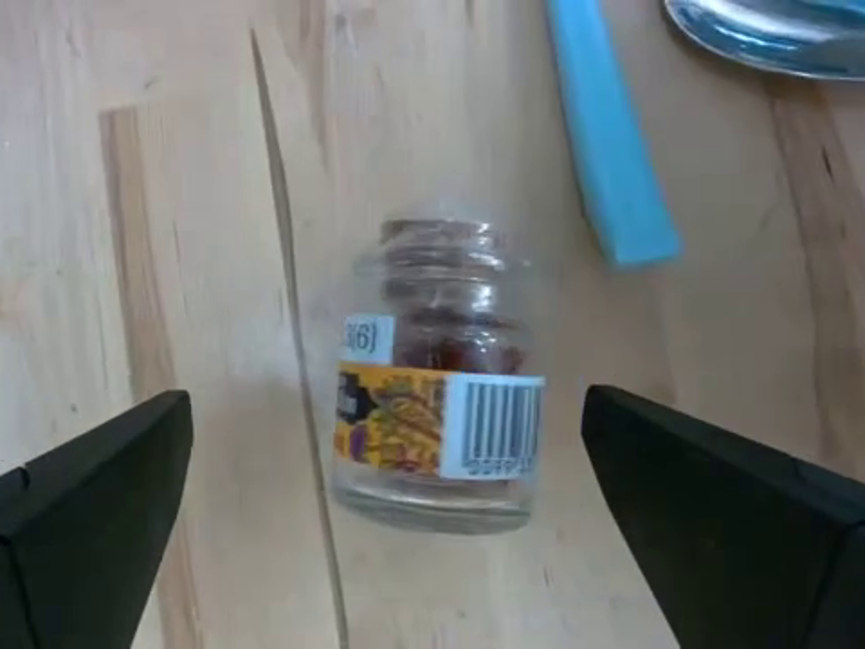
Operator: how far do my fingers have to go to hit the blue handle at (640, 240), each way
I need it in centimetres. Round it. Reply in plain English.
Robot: To get to the blue handle at (640, 240): 5 centimeters to the right, 3 centimeters up and 3 centimeters forward.
